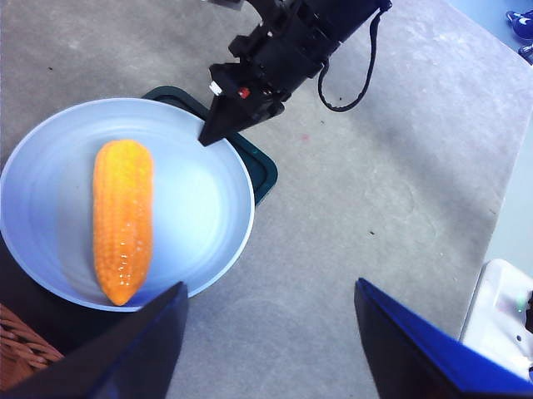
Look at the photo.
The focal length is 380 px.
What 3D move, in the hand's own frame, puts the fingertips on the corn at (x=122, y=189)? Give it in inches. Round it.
Left by 5 in, down by 1 in, forward by 7 in.

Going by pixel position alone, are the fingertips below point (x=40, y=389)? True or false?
False.

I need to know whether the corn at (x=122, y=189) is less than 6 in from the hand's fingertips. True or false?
False.

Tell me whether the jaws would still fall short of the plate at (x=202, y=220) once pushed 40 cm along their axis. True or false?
False.

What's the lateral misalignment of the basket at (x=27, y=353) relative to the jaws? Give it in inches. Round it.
Left by 6 in.

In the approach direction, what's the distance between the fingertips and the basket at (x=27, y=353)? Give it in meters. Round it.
About 0.08 m.

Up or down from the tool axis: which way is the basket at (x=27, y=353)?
Down.

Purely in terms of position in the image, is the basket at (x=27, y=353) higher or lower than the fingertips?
Lower.

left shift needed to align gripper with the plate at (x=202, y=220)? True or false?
True.

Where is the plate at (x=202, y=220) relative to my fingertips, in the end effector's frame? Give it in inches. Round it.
Left by 3 in, down by 3 in, forward by 9 in.

